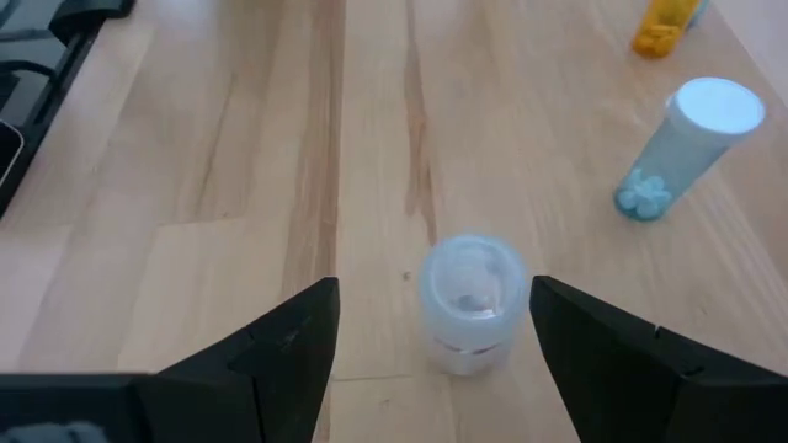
### Would the orange bottle at <649, 42> need a longer hook than the white cap at <715, 108> to pull it in to the camera? Format: JSON
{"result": "yes"}

### Is `depth(the white cap at <715, 108>) - depth(the orange bottle at <649, 42>)` positive or negative? Format: JSON
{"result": "negative"}

### If the photo were rotated 180 degrees, which side would the white cap at <715, 108> end up on, left or right? Format: JSON
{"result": "left"}

